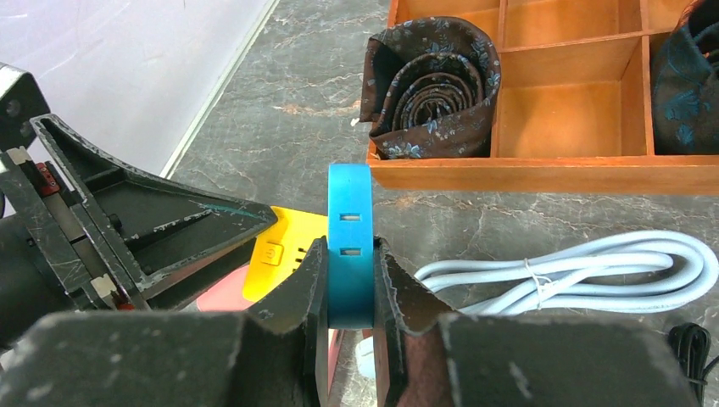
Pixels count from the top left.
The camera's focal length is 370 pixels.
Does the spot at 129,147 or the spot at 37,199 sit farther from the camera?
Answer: spot at 129,147
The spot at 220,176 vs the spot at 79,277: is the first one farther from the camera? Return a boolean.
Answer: true
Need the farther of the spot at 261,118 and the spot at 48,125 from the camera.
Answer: spot at 261,118
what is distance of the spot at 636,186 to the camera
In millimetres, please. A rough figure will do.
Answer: 229
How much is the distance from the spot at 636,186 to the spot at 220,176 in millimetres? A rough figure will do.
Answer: 359
